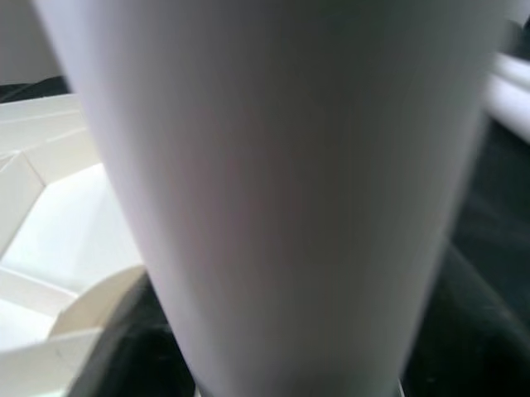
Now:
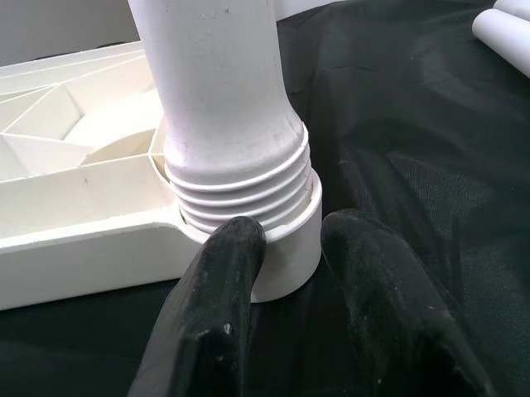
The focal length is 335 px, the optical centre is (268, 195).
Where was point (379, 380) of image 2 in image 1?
on the gripper
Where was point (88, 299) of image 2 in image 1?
out of view
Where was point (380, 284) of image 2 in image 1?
on the gripper
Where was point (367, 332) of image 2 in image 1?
on the gripper
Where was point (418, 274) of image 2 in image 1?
on the gripper
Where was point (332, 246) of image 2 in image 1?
on the gripper
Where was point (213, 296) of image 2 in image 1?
on the gripper
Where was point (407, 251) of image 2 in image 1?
on the gripper
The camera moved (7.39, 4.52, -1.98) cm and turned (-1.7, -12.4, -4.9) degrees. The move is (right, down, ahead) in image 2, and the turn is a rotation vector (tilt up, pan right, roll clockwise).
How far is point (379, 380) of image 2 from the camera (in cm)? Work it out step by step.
Match in image 1: it moves with the camera, so can't triangulate
Depth by eye ≈ 6.5 cm
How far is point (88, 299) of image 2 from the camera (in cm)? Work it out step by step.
Match in image 1: out of view, so can't triangulate
Depth by eye ≈ 14.1 cm
